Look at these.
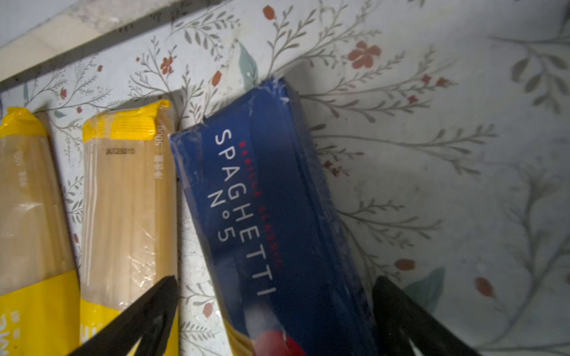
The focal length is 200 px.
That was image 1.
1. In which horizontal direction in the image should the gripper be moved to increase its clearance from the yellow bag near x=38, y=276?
right
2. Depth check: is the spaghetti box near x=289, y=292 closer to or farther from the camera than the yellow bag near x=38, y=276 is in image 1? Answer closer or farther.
closer
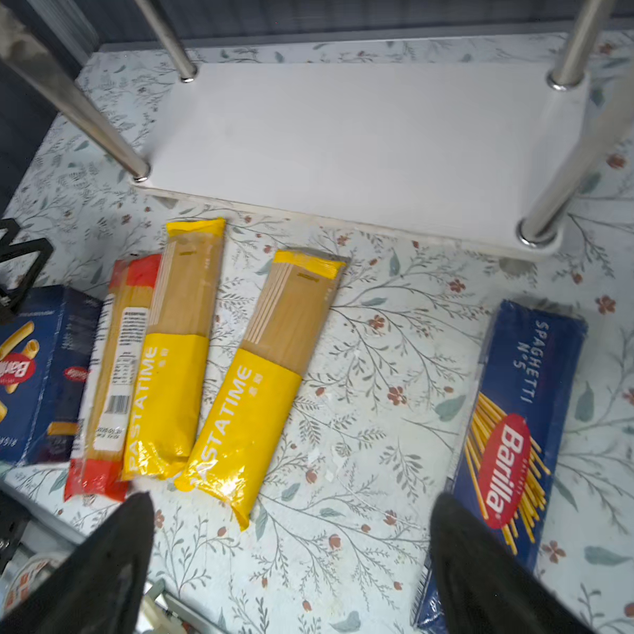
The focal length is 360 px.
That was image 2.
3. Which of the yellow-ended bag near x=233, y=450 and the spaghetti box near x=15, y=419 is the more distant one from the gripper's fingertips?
the spaghetti box
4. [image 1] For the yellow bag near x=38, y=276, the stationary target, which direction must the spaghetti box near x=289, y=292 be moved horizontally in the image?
left
